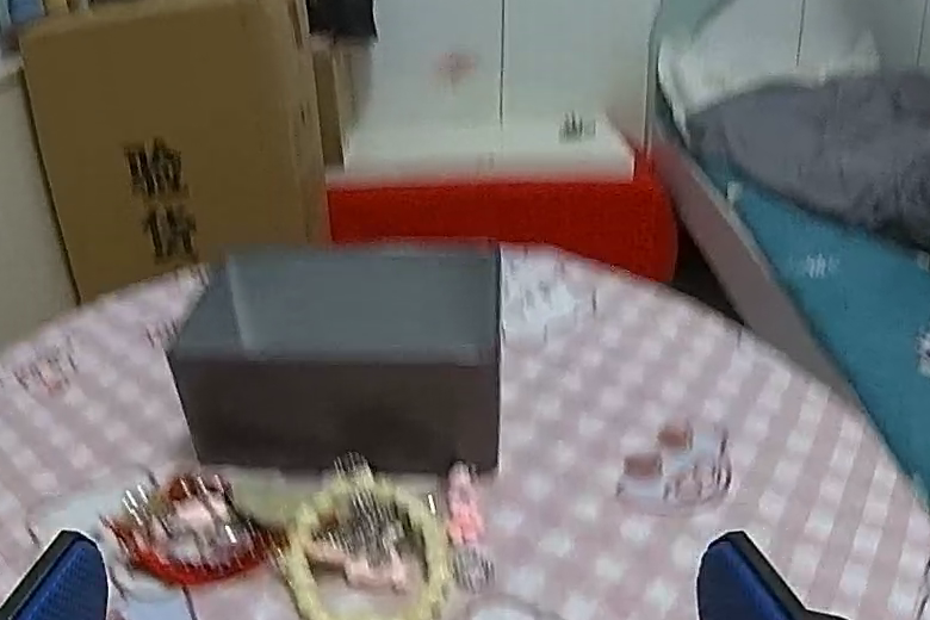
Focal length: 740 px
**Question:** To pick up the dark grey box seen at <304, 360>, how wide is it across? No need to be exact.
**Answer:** Roughly 0.14 meters.

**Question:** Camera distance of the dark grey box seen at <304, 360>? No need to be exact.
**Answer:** Roughly 0.30 meters.

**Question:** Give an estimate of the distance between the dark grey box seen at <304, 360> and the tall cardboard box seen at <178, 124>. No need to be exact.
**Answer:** Roughly 0.94 meters.

